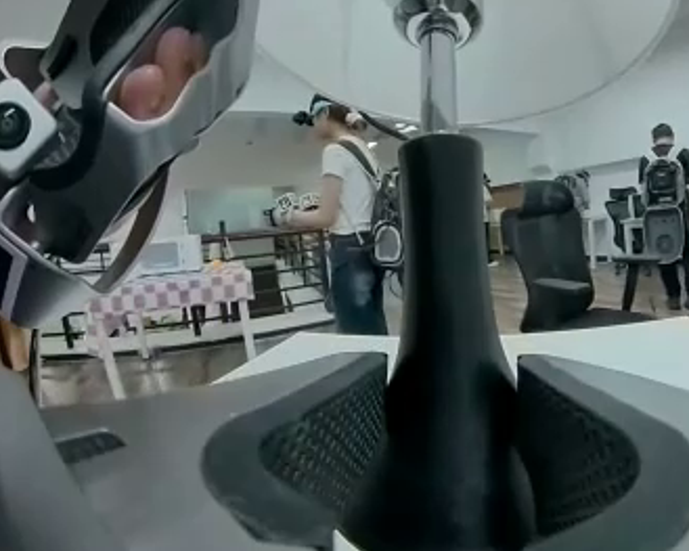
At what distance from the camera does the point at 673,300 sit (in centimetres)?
172.5

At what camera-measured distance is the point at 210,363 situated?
279.3 cm

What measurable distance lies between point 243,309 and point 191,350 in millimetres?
1263

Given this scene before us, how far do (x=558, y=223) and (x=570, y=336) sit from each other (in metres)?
1.015

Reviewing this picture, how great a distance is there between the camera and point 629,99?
2.452 metres

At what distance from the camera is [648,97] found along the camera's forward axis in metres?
2.209

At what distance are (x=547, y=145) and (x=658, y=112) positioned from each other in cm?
183.2

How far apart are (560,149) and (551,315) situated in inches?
160.97

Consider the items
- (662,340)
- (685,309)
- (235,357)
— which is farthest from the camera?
(235,357)

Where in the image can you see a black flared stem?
[445, 348]

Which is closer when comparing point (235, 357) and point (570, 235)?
point (570, 235)

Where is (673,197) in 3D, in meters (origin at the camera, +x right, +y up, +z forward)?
(2.357, 0.449, 1.464)

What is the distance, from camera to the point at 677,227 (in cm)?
140.8

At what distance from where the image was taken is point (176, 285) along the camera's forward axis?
6.751ft

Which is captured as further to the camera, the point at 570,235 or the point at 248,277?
the point at 248,277

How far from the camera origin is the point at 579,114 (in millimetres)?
3218

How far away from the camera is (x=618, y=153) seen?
2.846 metres

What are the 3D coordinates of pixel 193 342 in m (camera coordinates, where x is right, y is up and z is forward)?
(-1.445, -0.660, 3.181)
